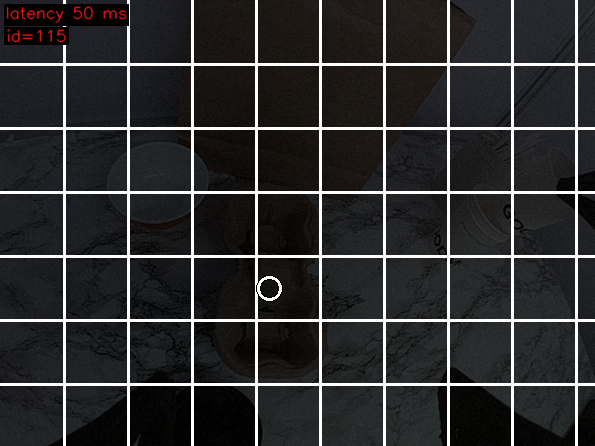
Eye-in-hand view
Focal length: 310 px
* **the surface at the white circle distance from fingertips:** 22 cm
